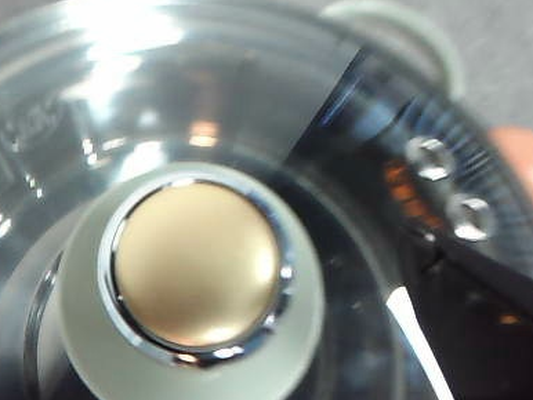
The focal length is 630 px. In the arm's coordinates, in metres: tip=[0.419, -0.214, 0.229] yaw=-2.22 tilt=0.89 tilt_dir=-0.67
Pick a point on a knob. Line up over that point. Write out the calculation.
Knob: at (198, 302)
Where the gripper would land: (186, 267)
Gap right in the picture ≈ 0.002 m
Gap up in the picture ≈ -0.008 m
Picture right, in the arm's axes = (cos(yaw), sin(yaw)) = (cos(-2.22), sin(-2.22)) = (-0.605, -0.797)
Picture up, in the arm's axes = (-sin(yaw), cos(yaw)) = (0.797, -0.605)
Move = gap right * picture right + gap up * picture up = 0.002 * (-0.605, -0.797) + (-0.008) * (0.797, -0.605) = (-0.008, 0.003) m
Goal = tip + move = (0.419, -0.214) + (-0.008, 0.003) = (0.411, -0.211) m
Length of the move = sqrt((-0.008)^2 + 0.003^2) = 0.009 m
Lined up already (within 0.02 m)? 0.009 < 0.02, so yes
